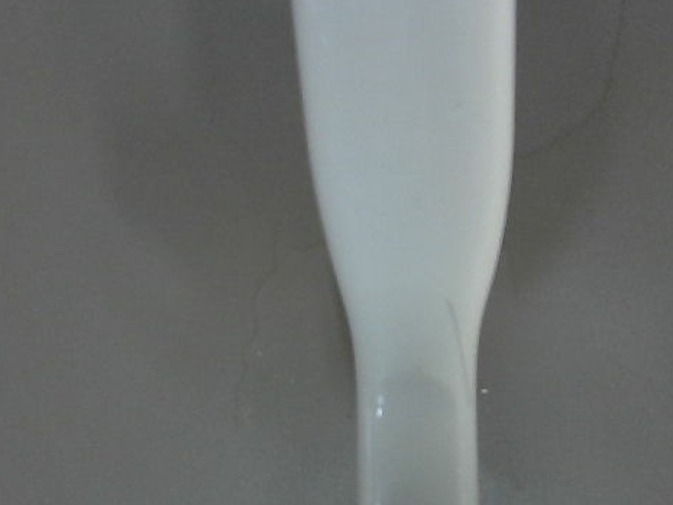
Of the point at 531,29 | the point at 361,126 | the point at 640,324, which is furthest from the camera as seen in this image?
the point at 640,324

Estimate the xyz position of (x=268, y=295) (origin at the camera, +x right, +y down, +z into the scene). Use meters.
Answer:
(-0.021, 0.013, 0.209)

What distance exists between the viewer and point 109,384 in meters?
0.225

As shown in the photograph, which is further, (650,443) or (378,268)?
(650,443)

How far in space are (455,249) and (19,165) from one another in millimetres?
140

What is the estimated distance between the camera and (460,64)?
5.01 inches

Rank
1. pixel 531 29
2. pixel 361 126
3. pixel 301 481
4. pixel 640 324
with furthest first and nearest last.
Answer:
pixel 301 481 → pixel 640 324 → pixel 531 29 → pixel 361 126

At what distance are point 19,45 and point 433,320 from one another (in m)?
0.143

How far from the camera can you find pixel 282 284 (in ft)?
0.681

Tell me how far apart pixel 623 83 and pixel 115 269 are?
160mm

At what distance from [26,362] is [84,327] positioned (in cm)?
2.5

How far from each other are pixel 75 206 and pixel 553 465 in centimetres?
17.2

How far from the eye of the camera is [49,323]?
0.721 feet

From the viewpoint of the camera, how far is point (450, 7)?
4.91 inches

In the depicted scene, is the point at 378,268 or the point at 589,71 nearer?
the point at 378,268

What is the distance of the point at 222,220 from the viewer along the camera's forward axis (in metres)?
0.203

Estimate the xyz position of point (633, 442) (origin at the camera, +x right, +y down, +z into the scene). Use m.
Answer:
(0.095, 0.060, 0.214)

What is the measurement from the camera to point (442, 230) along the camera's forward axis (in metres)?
0.133

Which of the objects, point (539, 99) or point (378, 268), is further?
point (539, 99)

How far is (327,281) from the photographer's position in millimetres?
206

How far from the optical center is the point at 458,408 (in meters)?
0.142

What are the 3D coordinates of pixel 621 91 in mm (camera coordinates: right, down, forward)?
(79, -44, 180)

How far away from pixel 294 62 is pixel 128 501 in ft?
0.527
